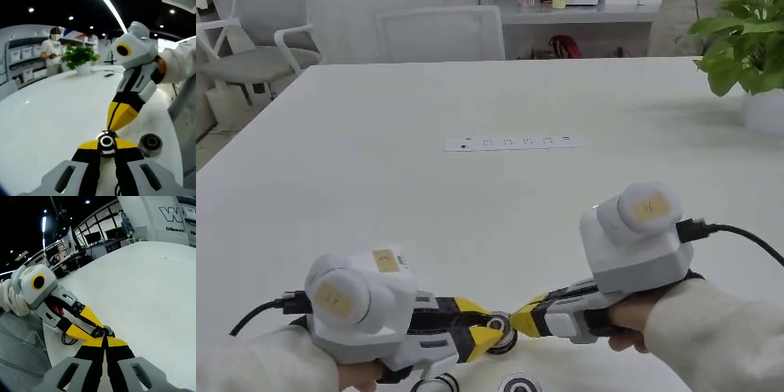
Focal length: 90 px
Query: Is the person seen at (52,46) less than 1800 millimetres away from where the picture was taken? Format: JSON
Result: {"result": true}
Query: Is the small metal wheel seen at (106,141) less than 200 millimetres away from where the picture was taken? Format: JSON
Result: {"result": true}
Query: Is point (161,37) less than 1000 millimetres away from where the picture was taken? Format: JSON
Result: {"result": false}
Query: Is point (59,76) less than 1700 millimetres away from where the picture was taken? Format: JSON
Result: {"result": true}
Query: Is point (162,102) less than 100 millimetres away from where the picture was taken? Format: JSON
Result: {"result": false}
